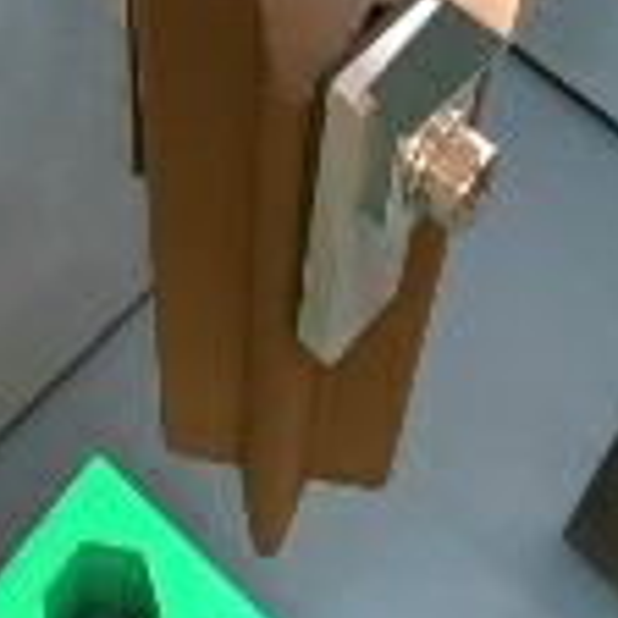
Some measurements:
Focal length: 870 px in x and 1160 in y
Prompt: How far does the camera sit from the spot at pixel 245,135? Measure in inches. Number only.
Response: 5

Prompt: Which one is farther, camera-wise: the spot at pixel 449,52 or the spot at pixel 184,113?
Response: spot at pixel 184,113

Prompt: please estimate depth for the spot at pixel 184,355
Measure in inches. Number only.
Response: 7

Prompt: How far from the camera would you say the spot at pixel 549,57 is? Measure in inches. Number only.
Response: 26

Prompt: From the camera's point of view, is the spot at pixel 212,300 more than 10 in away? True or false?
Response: False

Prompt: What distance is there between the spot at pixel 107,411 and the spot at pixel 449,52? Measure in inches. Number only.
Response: 15

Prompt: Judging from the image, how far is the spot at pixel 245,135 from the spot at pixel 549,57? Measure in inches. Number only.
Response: 22

